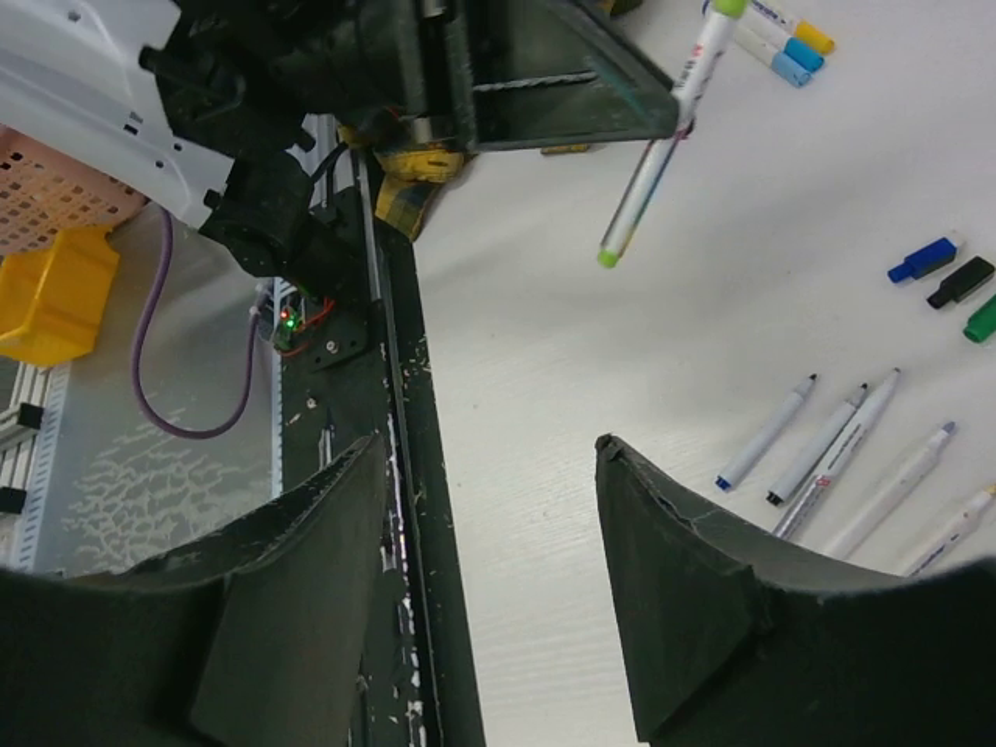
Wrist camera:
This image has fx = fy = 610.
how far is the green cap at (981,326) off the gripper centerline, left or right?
Right by 260 millimetres.
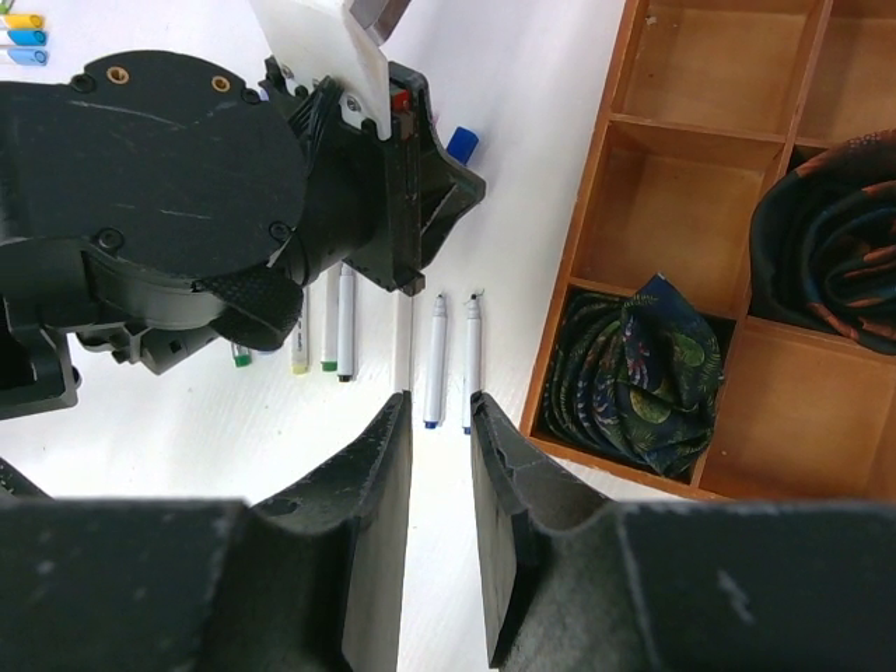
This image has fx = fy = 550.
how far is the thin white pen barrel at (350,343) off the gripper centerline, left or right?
Left by 62 millimetres.
